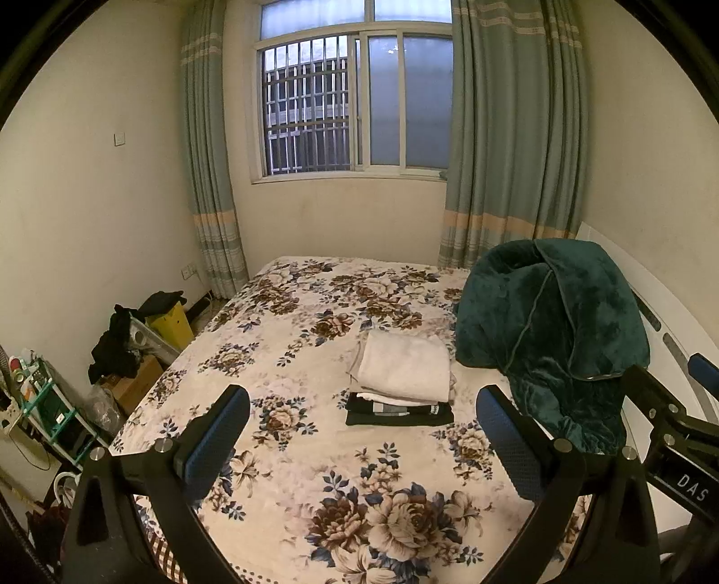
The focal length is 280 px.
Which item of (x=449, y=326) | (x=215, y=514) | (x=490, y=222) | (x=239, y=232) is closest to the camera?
(x=215, y=514)

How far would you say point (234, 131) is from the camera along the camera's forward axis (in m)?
1.644

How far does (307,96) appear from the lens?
1.555m

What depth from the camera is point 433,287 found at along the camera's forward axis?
4.559ft

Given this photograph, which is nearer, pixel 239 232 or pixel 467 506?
pixel 467 506

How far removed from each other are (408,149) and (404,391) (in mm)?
1574

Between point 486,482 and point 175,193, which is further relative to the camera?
point 175,193

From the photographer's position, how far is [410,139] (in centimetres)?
156.1

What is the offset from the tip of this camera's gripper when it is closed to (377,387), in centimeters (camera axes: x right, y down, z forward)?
(5.5, 19.1, 58.4)

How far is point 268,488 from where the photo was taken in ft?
1.619

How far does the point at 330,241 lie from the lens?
1.957m

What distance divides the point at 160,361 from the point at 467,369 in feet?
4.939

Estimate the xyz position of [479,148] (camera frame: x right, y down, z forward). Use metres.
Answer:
(0.712, -0.908, 1.294)

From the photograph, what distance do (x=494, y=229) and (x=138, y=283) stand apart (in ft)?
7.789

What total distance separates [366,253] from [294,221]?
1.937 ft

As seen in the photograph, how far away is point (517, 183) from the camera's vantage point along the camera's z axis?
4.422 feet

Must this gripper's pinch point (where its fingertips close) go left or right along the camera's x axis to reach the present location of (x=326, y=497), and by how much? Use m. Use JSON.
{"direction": "left", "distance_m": 0.068}

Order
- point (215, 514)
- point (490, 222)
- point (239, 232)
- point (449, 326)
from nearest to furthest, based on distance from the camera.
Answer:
point (215, 514) → point (449, 326) → point (490, 222) → point (239, 232)

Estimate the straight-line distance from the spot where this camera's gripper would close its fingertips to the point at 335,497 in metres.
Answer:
0.528

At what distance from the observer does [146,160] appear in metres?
1.266

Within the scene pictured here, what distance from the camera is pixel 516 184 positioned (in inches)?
53.37

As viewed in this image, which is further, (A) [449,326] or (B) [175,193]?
(B) [175,193]

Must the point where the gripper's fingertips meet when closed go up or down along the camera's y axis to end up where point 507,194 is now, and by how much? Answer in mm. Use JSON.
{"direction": "up", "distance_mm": 692}

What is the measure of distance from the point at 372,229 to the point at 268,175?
970 mm

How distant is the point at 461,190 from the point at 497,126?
0.493 metres

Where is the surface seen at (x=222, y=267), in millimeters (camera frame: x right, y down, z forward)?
(-1128, -310, 2085)

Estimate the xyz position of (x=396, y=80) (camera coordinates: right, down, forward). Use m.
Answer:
(0.260, -1.482, 1.355)
